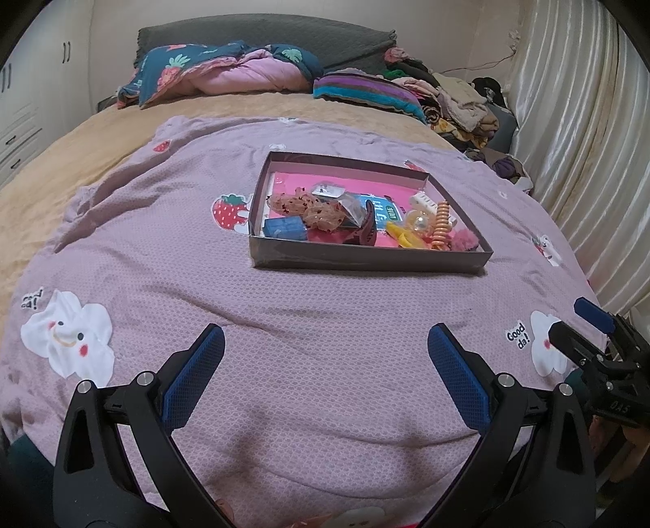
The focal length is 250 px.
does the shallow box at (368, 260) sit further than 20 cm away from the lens yes
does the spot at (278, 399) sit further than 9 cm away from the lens yes
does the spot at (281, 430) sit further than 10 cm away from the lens yes
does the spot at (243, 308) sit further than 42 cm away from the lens no
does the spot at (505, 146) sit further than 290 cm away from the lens no
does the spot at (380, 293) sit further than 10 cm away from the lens yes
